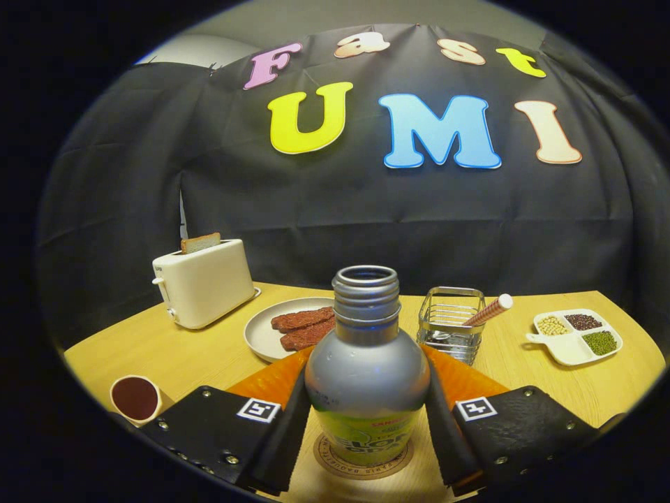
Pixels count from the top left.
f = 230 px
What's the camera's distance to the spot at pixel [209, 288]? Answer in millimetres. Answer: It's 419 mm away.
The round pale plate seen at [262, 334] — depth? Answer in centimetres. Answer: Somewhere near 34.4 cm.
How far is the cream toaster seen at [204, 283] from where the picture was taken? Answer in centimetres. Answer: About 41.1 cm from the camera.
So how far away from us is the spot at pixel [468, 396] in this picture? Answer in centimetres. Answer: Its depth is about 6.7 cm.
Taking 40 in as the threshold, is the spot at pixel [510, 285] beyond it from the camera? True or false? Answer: false
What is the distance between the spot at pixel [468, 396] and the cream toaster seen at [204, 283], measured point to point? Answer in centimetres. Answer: They're about 47.4 cm apart.
